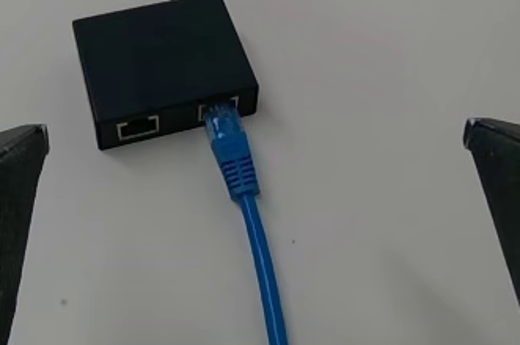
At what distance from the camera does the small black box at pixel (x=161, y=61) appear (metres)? approximately 0.204 m
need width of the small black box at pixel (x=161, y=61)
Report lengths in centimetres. approximately 5.2 cm
